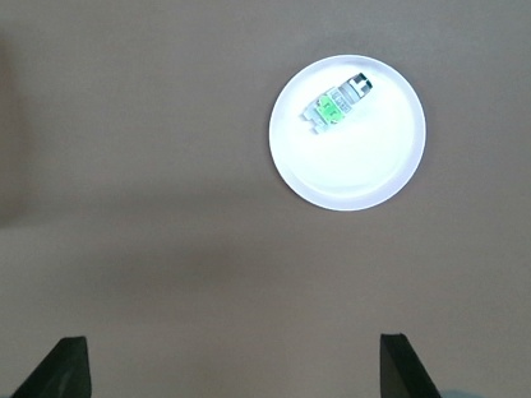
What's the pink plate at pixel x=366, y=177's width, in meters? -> 0.186 meters
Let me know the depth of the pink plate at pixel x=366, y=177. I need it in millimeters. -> 602 millimeters
